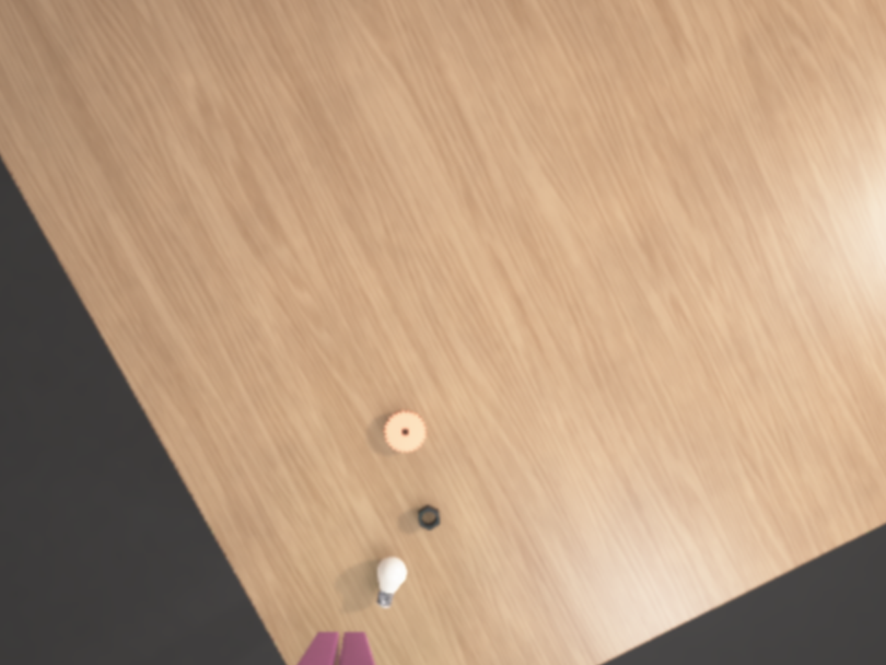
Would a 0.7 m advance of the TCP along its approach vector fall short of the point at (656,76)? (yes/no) No
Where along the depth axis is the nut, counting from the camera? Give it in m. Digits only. 0.443
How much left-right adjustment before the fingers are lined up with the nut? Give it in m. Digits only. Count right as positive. +0.048
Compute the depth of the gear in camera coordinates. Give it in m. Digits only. 0.437
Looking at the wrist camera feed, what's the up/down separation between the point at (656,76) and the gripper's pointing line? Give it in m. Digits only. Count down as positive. -0.262
